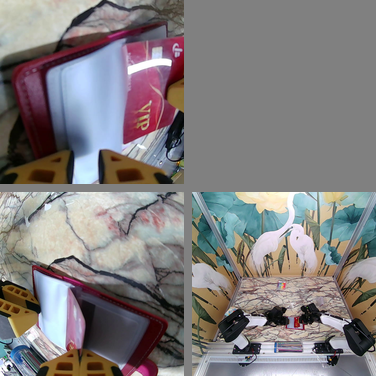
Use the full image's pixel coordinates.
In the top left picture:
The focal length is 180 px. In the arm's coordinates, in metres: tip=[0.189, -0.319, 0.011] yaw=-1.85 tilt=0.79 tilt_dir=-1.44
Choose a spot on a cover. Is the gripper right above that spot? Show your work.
Cover: at (32, 97)
Going straight down, the gripper lands at: (76, 149)
Gap right in the image ≈ -0.025 m
Gap up in the image ≈ 0.039 m
Image right, in the arm's axes = (cos(yaw), sin(yaw)) = (cos(-1.85), sin(-1.85)) = (-0.276, -0.961)
Image up, in the arm's axes = (-sin(yaw), cos(yaw)) = (0.961, -0.276)
Move = gap right · image right + gap up · image up = -0.025 · (-0.276, -0.961) + 0.039 · (0.961, -0.276) = (0.044, 0.013) m
Goal = tip + move = (0.189, -0.319) + (0.044, 0.013) = (0.233, -0.306) m
Length of the move = √(0.044² + 0.013²) = 0.046 m
Lined up (within 0.02 m)? 0.046 ≥ 0.02, so no
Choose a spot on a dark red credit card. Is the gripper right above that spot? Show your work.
Dark red credit card: at (152, 86)
Going straight down, the gripper lands at: (76, 149)
Gap right in the image ≈ 0.062 m
Gap up in the image ≈ 0.027 m
Image right, in the arm's axes = (cos(yaw), sin(yaw)) = (cos(-1.85), sin(-1.85)) = (-0.276, -0.961)
Image up, in the arm's axes = (-sin(yaw), cos(yaw)) = (0.961, -0.276)
Move = gap right · image right + gap up · image up = 0.062 · (-0.276, -0.961) + 0.027 · (0.961, -0.276) = (0.009, -0.067) m
Goal = tip + move = (0.189, -0.319) + (0.009, -0.067) = (0.198, -0.386) m
Length of the move = √(0.009² + (-0.067)²) = 0.068 m
Lined up (within 0.02 m)? 0.068 ≥ 0.02, so no
